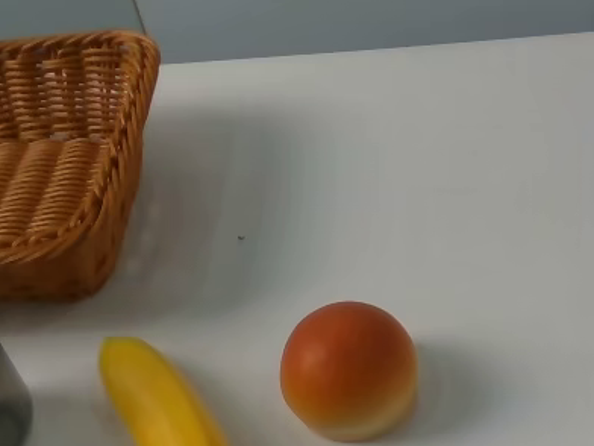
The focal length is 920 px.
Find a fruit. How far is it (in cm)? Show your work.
Position in the image: (349, 367)
Opposite edges: (349, 302), (349, 442)
Size in pixels = 442 - 302 = 140 px
Actual size: about 6.6 cm
Distance from the camera = focal length * actual size / size in pixels = 920 * 6.6 / 140 = 43.4 cm
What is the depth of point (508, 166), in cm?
57.0
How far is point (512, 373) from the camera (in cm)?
46.4
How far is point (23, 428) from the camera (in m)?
0.45
